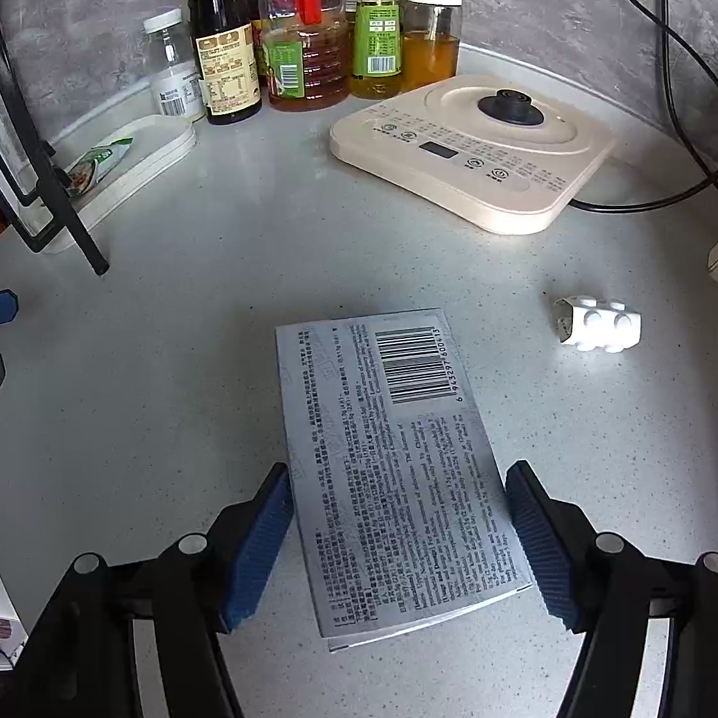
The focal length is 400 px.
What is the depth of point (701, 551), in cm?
13.5
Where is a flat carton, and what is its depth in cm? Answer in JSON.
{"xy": [392, 457], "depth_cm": 11.5}
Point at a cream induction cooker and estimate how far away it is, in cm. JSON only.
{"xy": [477, 149], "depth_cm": 23.6}
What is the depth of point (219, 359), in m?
0.181
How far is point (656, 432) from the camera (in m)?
0.168
